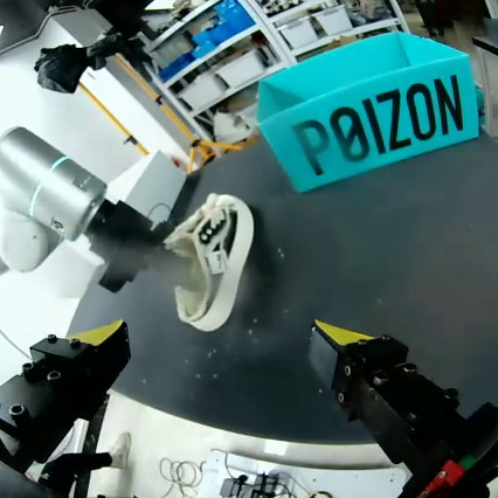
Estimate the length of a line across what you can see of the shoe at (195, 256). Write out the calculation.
Actual span ≈ 12.3 cm
Edge pixels: (168, 248), (242, 270)
Span in the image = √((242 − 168)² + (270 − 248)²) = 77 px
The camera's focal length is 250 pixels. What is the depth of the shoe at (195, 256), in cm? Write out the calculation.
Distance = focal length × actual span / span in the image = 250 × 12.3 / 77 = 39.9 cm
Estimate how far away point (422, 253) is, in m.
0.230
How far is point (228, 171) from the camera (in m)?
0.653
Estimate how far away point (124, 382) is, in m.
0.399
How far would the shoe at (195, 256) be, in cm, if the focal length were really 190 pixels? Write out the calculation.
Distance = focal length × actual span / span in the image = 190 × 12.3 / 77 = 30.4 cm
